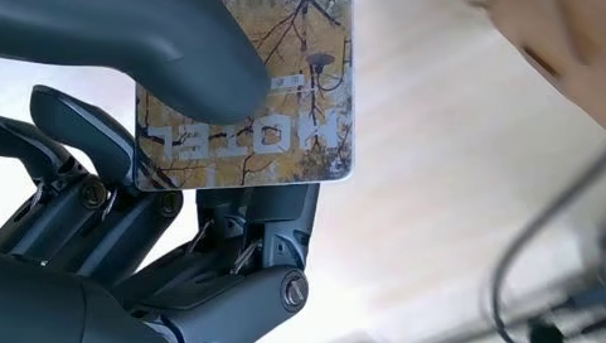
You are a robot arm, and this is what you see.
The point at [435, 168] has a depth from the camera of 28.5 cm.
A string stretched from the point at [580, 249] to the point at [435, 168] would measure 12.8 cm.
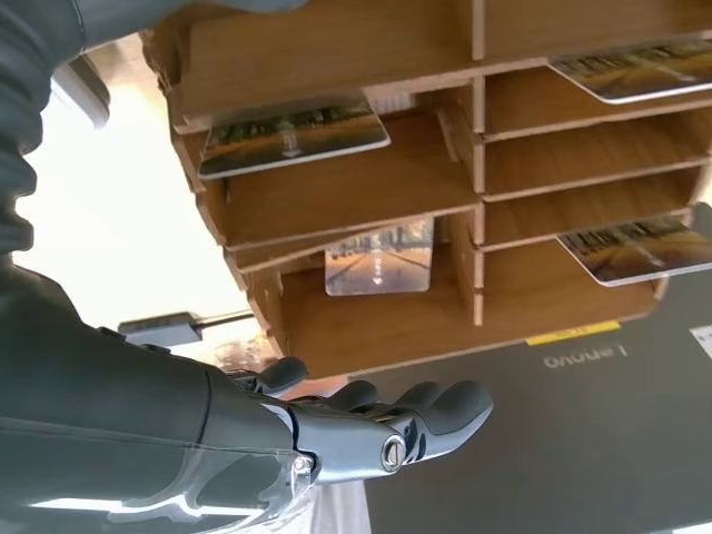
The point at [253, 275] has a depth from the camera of 22.3 cm.
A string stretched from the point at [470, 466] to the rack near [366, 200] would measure 22.0 cm.
